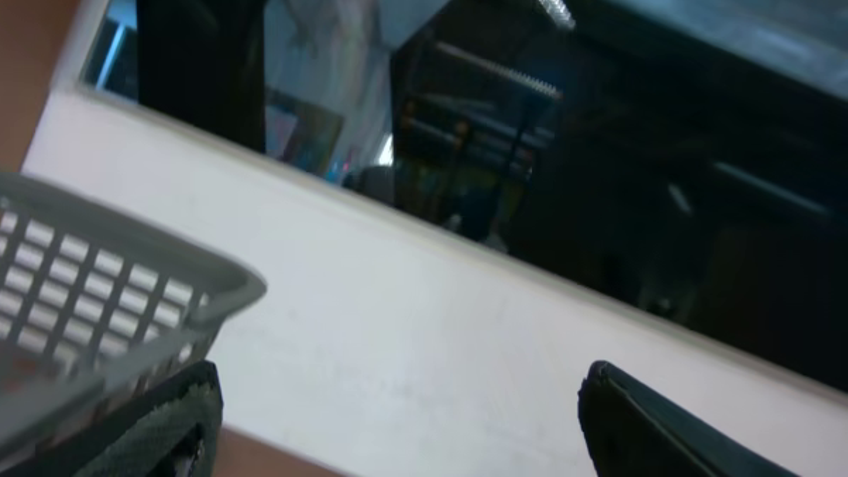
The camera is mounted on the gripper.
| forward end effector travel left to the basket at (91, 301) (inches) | 10.9 |
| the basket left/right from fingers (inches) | left 11.4 |
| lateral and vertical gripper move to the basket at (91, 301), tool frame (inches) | left 11.4, down 7.1 |
